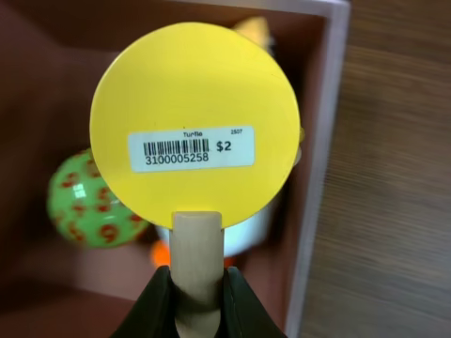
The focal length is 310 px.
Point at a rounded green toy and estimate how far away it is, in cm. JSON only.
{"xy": [92, 219], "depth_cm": 17.2}
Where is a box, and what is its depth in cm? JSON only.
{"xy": [3, 282], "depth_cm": 21.7}
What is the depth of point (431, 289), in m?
0.209
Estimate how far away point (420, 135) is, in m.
0.213
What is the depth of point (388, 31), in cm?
21.8
